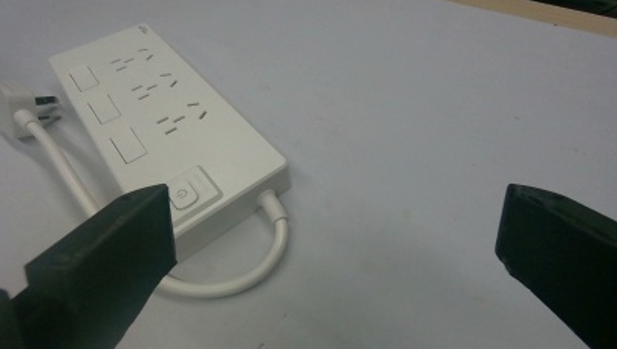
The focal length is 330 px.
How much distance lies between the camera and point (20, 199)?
0.210 m

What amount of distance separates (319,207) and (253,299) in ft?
0.216

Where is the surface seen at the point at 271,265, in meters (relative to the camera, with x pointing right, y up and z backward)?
(-0.019, -0.048, -0.176)

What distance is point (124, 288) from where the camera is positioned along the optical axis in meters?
0.069

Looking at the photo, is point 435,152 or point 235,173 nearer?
point 235,173

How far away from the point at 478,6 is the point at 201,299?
383mm

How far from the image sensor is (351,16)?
0.343 meters

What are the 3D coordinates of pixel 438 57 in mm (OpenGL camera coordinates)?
(116, 105, -298)

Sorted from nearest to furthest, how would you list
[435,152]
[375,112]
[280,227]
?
[280,227] < [435,152] < [375,112]

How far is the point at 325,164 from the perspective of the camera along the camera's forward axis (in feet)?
0.741

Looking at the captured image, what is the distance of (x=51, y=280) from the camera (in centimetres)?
5.5

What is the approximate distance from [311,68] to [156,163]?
0.158 m

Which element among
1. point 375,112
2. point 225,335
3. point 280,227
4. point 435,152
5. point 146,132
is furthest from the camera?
point 375,112

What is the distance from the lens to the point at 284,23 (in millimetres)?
335

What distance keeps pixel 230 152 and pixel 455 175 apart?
0.477 ft

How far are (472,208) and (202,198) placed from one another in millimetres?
159

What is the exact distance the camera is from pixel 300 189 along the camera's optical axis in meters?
0.214

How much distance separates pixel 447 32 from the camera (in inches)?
12.67

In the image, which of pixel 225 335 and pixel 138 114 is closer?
pixel 225 335

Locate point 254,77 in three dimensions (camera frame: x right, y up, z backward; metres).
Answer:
(-0.046, 0.083, -0.283)

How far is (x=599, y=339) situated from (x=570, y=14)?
1.299ft

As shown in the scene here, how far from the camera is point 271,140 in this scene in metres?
0.240

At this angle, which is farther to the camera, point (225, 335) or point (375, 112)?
point (375, 112)
